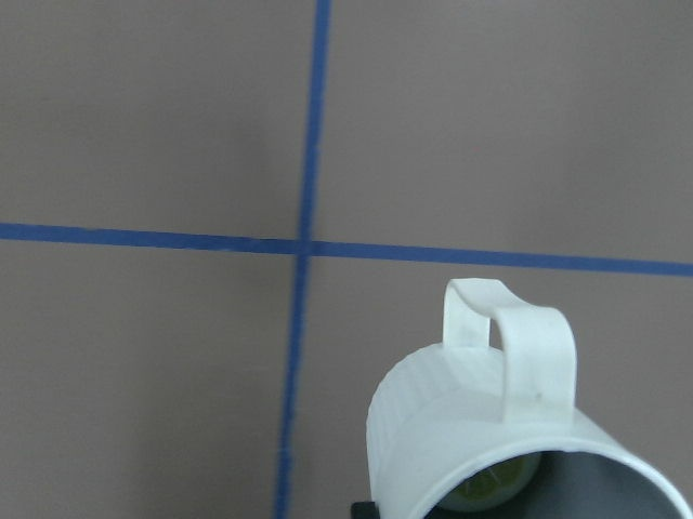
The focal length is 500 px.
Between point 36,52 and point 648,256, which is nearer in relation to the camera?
point 36,52

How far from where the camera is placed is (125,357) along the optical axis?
0.322 m

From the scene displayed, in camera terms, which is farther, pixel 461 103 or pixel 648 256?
pixel 648 256

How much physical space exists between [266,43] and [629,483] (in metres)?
0.304

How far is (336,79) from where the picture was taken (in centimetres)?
33.3

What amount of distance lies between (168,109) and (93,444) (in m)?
0.219

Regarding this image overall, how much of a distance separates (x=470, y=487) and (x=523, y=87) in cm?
27.6

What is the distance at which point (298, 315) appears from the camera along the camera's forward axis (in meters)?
0.338

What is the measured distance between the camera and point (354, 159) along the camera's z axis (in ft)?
1.109

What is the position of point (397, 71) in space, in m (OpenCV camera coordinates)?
(0.034, -0.129, 0.339)

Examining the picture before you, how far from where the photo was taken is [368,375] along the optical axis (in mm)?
348

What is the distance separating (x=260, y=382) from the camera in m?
0.336

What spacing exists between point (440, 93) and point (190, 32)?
0.168m

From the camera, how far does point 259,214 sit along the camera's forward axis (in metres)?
0.330

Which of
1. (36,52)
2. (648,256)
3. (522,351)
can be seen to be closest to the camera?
(522,351)

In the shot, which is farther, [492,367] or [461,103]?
[461,103]

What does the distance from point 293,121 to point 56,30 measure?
0.152 metres

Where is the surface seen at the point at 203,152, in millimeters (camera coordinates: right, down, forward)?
(-92, -70, 323)

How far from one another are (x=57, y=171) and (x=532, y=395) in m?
0.300

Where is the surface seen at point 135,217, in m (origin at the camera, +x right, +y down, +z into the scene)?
(-0.133, -0.028, 0.318)

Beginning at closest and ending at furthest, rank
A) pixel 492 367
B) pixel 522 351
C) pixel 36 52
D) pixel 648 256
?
pixel 522 351, pixel 492 367, pixel 36 52, pixel 648 256

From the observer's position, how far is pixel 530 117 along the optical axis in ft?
1.167

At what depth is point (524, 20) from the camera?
0.351 m
